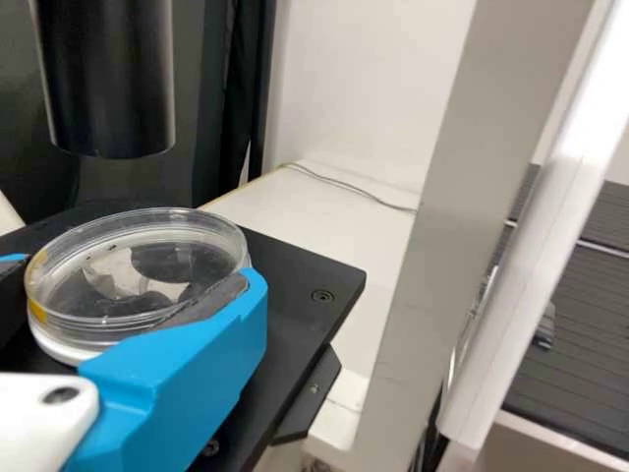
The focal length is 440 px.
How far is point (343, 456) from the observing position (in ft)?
0.511

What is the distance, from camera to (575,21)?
0.291 feet

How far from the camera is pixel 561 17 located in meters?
0.090

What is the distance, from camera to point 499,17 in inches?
3.72

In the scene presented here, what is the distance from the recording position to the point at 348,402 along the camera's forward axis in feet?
0.539

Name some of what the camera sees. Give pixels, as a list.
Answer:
- clear petri dish (139, 270)

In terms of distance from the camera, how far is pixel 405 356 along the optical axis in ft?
0.442
